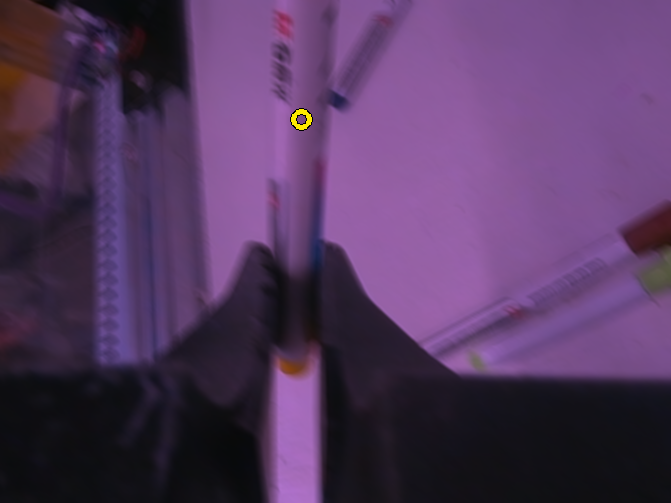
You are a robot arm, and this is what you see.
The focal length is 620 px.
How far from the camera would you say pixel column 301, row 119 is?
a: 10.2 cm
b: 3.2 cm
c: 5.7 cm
a
